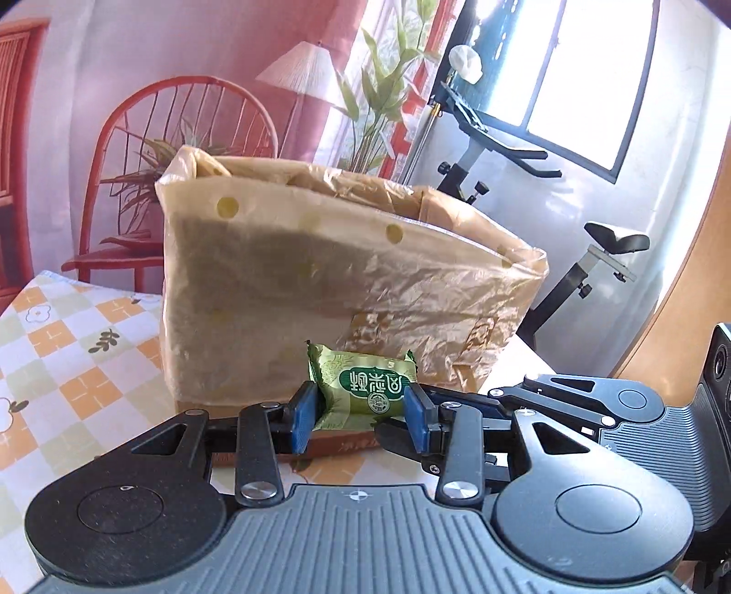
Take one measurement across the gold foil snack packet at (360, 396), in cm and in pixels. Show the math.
Actual size ≈ 3.5 cm
Opposite edges: (360, 430), (362, 354)
Size in the image = √((362 - 360)² + (430 - 354)²) = 76 px
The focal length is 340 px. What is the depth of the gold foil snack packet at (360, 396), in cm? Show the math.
Depth = focal length · actual size / size in the image = 340 · 3.5 / 76 = 15.7 cm
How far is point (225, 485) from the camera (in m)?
0.230
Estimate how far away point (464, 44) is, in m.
1.282
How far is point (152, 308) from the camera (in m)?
0.392
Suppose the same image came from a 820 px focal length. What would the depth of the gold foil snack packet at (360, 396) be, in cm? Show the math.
Depth = focal length · actual size / size in the image = 820 · 3.5 / 76 = 37.8 cm
